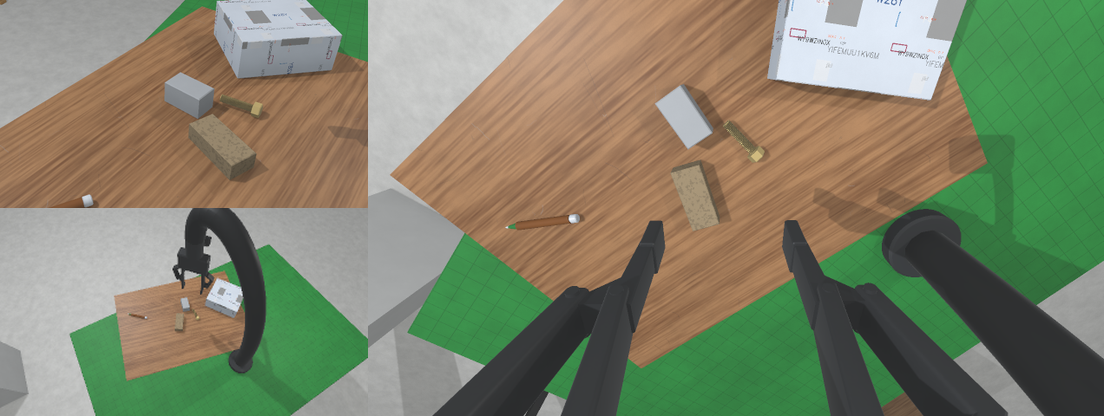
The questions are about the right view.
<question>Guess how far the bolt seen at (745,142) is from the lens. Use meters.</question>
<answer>0.319 m</answer>
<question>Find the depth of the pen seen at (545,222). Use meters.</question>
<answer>0.350 m</answer>
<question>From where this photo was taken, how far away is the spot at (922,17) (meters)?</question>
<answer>0.241 m</answer>
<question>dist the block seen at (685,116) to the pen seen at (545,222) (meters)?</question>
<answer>0.208 m</answer>
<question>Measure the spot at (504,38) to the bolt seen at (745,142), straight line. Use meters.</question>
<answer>1.190 m</answer>
